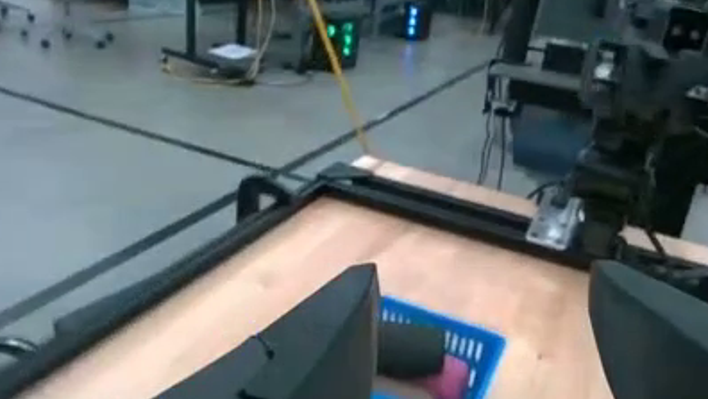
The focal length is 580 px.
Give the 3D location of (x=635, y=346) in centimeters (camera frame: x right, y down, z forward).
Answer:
(4.2, 2.2, 8.3)

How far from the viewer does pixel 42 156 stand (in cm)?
292.7

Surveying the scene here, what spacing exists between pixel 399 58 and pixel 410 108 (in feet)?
3.94

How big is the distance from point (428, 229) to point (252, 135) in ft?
9.21

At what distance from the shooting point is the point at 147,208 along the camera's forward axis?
8.341 feet

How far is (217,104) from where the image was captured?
387.3 centimetres

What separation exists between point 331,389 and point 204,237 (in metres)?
2.37

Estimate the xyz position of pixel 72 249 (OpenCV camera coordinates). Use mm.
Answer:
(-997, 177, 2225)

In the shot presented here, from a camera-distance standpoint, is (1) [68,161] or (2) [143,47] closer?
(1) [68,161]

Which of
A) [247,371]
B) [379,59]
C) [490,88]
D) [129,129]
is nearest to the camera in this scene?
[247,371]

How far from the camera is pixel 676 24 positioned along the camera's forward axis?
0.48 m

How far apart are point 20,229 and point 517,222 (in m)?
2.14

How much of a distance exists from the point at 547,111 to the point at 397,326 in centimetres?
78.0

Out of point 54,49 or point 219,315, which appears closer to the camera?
point 219,315

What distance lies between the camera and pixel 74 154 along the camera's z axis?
9.709ft

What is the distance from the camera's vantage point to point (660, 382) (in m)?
0.08

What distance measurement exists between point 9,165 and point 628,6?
2.89 m

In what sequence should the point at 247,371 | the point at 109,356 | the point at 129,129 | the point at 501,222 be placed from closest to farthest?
the point at 247,371 < the point at 109,356 < the point at 501,222 < the point at 129,129

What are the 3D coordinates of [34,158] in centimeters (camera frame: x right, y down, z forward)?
(-147.1, -19.6, 289.8)

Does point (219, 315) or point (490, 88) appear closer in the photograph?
point (219, 315)

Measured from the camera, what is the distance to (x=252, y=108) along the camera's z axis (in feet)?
12.69

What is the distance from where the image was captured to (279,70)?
4.76 m

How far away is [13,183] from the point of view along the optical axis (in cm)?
266.0
